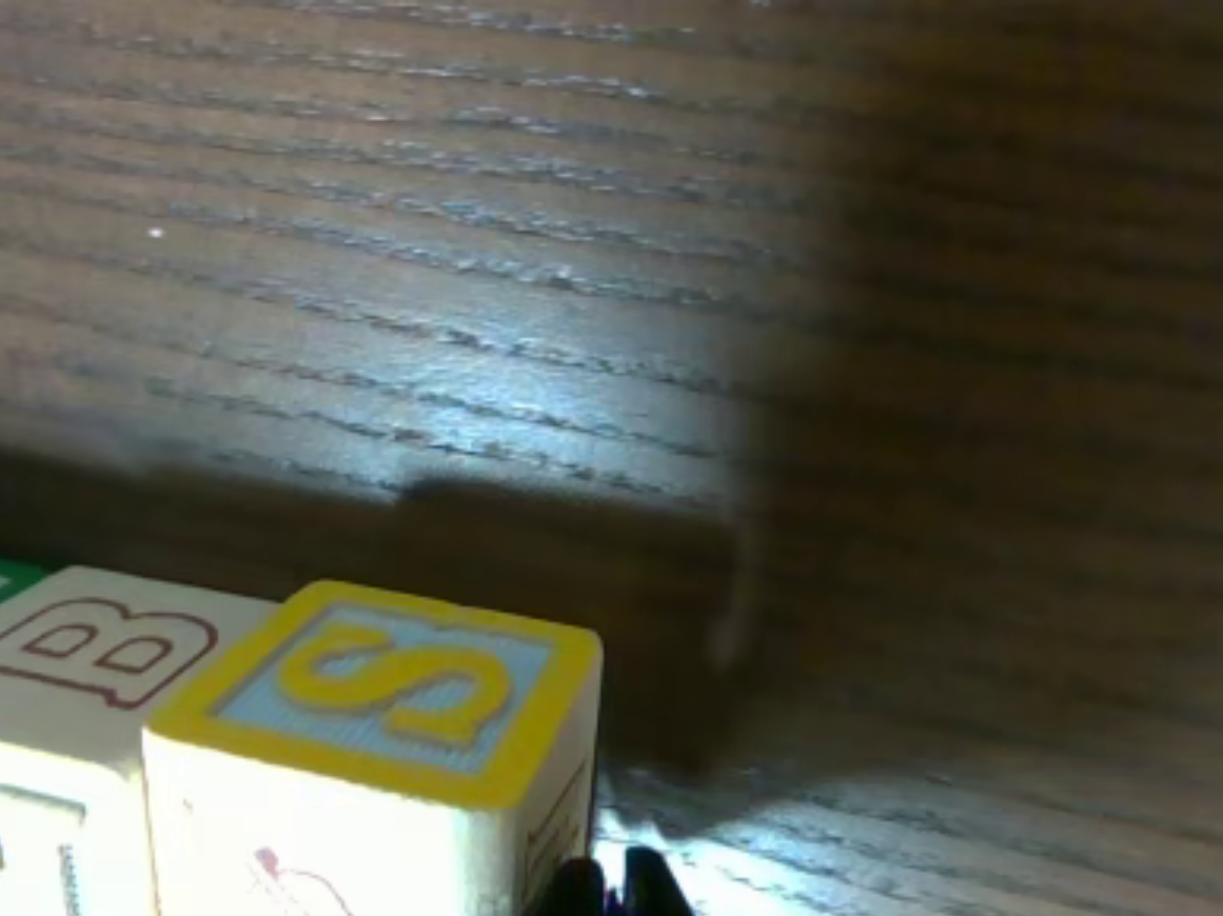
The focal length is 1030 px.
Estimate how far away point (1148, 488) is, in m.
0.080
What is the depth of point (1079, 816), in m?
0.092
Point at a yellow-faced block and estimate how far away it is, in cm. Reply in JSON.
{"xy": [368, 753], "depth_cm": 7.5}
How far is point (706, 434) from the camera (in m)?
0.087
